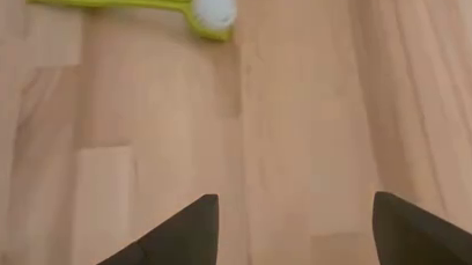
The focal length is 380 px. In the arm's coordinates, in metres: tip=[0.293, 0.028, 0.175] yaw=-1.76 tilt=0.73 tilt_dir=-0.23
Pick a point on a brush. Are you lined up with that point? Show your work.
Brush: pixel (128, 1)
Spot straight below the gripper: (266, 258)
Offset right in the image ≈ -0.127 m
Offset up in the image ≈ 0.220 m
Image right, in the arm's axes = (cos(yaw), sin(yaw)) = (cos(-1.76), sin(-1.76)) = (-0.188, -0.982)
Image up, in the arm's axes = (-sin(yaw), cos(yaw)) = (0.982, -0.188)
Move = offset right × image right + offset up × image up = -0.127 × (-0.188, -0.982) + 0.220 × (0.982, -0.188) = (0.240, 0.083) m
New position = tip + move = (0.293, 0.028) + (0.240, 0.083) = (0.533, 0.111) m
Length of the move = √(0.240² + 0.083²) = 0.254 m
Lined up (within 0.02 m)? 0.254 ≥ 0.02, so no
